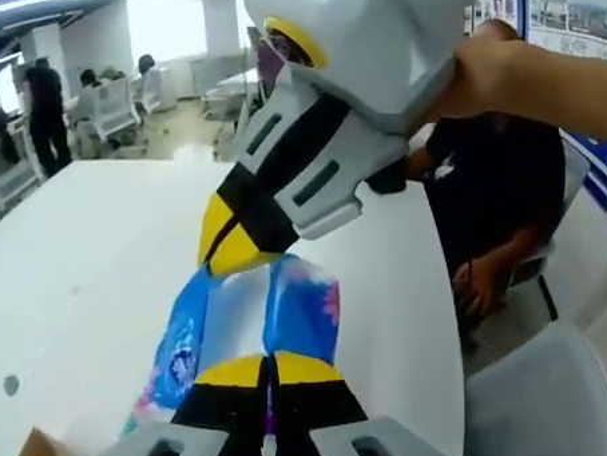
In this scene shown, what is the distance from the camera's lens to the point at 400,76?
0.268 ft

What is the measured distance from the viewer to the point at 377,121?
10.7 cm

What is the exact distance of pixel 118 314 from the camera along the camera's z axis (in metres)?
0.33

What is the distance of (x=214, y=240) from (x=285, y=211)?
4.7cm

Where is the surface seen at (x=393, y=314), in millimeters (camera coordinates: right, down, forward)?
(127, 118, 364)

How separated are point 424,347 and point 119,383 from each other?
1.277ft

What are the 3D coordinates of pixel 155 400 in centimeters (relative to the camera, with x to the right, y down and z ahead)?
(-7.1, 8.7, 10.7)

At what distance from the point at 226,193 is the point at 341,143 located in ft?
0.23

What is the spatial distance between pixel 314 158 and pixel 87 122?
2.97 meters

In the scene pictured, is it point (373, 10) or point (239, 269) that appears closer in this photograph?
point (373, 10)

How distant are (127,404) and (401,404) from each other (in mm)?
317

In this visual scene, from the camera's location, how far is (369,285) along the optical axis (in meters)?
0.41

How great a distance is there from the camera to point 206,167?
69.3cm

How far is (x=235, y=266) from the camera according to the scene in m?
0.15

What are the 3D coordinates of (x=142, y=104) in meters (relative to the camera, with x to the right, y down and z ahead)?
(-1.779, -1.408, 2.592)

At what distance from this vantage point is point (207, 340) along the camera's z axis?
0.426 ft

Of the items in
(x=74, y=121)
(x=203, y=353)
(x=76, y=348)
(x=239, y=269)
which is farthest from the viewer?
(x=74, y=121)

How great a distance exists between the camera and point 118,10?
3.15m

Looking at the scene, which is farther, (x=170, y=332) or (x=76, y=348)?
(x=76, y=348)

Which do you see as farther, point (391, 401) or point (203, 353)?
point (391, 401)

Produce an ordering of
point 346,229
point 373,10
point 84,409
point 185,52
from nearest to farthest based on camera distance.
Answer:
1. point 373,10
2. point 84,409
3. point 346,229
4. point 185,52

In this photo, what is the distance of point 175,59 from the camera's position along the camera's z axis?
3860 mm

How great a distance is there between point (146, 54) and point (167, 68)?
149.8 centimetres
